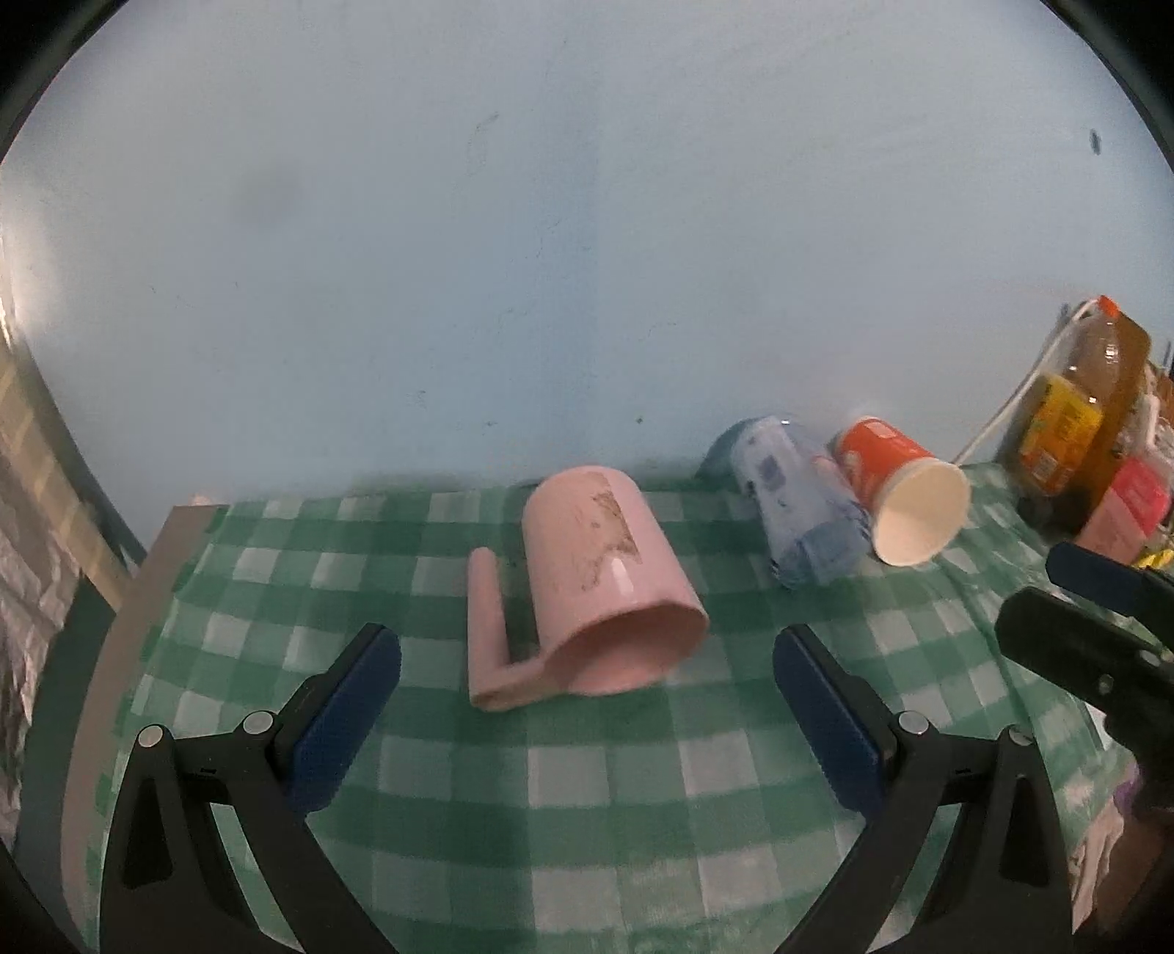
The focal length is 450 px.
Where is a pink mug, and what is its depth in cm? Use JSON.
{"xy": [617, 607], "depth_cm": 16.2}
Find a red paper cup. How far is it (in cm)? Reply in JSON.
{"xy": [915, 494], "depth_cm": 28.4}
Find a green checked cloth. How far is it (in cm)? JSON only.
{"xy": [674, 816], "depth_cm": 15.8}
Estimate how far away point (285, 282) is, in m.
0.206
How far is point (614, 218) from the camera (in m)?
0.216
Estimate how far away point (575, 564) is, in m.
0.183
